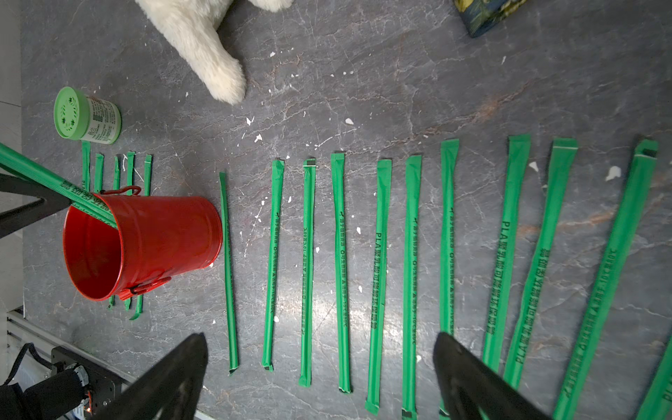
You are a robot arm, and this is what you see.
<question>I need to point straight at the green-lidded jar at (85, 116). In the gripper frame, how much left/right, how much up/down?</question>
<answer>left 13.2 in, up 2.0 in</answer>
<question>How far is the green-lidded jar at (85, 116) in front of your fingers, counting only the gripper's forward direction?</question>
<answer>roughly 11.1 in</answer>
